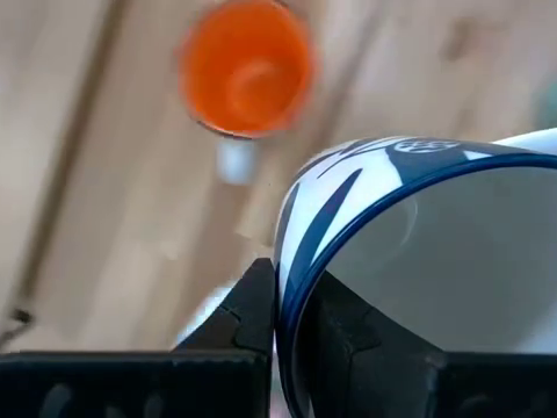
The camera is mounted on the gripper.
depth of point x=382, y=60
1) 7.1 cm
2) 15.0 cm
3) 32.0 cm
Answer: 3)
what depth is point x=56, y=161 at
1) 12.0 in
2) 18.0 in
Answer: 1)
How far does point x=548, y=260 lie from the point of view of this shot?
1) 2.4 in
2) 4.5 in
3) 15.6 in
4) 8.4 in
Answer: 2)
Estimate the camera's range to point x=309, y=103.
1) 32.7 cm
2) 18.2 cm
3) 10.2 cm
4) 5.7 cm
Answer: 1)
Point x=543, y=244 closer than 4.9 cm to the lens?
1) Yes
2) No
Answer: 2)
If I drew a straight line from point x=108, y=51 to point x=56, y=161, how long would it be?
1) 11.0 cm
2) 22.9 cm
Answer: 1)
